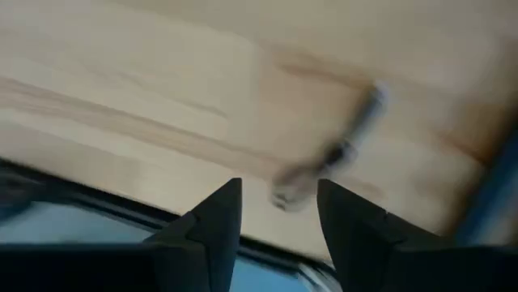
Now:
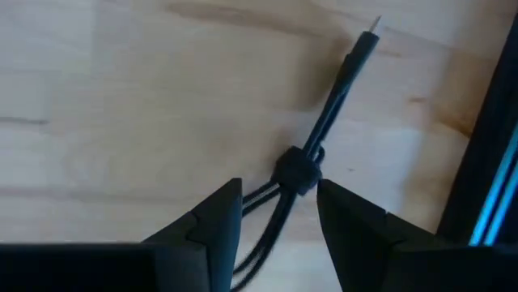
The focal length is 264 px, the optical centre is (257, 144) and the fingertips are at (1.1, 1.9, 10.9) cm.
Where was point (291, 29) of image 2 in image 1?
[346, 84]
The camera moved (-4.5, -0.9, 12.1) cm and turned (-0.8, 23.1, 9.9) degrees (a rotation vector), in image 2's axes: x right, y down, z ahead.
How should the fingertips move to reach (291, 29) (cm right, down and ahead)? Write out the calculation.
Same point in image 1: (346, 84)
Lens distortion: small
With the camera's turn undone = (346, 84) rotated by (0.8, -23.1, -9.9) degrees = (226, 78)
Disparity in x = 226 - 291 = -65 px
Pixels from centre = 226 - 257 = -31 px
Depth = (focal length * move right - pixels from centre * move ahead) / disparity = (264 * (-4.5) - (-31) * 12.1) / (-65) = (-1188 - (-375.1)) / (-65) = -812.9 / (-65) = 12.5 cm
Right of the camera = (x - centre x) * depth / focal length = (291 - 257) * 12.5 / 264 = 1.6 cm
Down from the camera = (y - centre y) * depth / focal length = (29 - 144) * 12.5 / 264 = -5.4 cm
From the fingertips = (right, down, depth) - fingertips = (1.6, -5.4, 12.5) - (1.1, 1.9, 10.9) = (0.5, -7.3, 1.6) cm
Between the fingers? no
